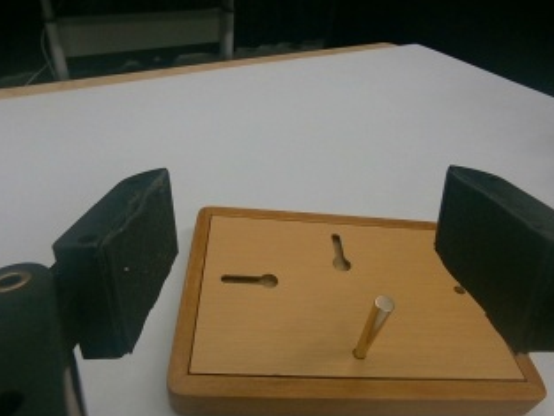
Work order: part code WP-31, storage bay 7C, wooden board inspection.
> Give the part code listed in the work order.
The part code listed is WP-31.
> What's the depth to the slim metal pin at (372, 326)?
Approx. 6.4 inches
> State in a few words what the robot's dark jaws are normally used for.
Gripping and holding objects
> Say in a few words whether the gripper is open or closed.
Open
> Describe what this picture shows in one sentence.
Two dark gripper fingers are held open above a wooden board with slots and a metal peg, resting on a white tabletop.
